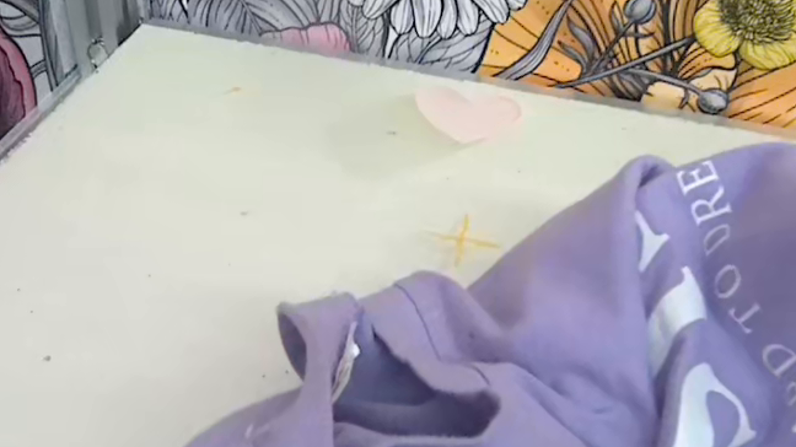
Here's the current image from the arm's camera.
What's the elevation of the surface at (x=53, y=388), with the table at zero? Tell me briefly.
Its height is 0.0 centimeters.
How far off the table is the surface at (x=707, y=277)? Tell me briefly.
Its height is 7.5 centimeters.
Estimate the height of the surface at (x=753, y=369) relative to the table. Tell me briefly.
Its height is 6.4 centimeters.
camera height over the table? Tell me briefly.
It's 20.8 centimeters up.
